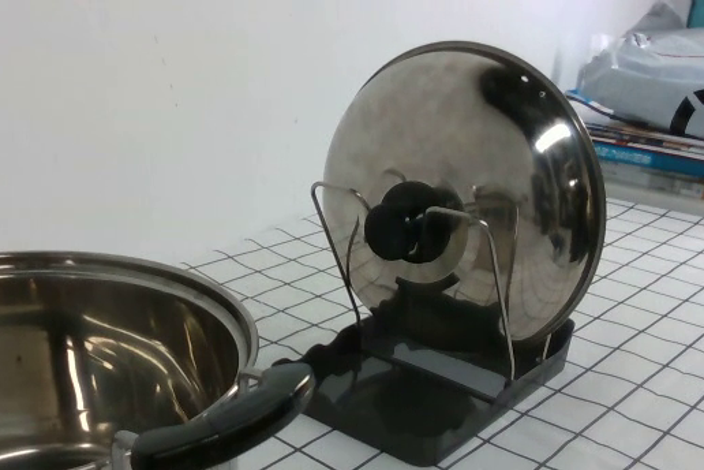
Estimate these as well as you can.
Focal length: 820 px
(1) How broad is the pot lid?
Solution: 194 mm
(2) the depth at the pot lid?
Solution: 515 mm
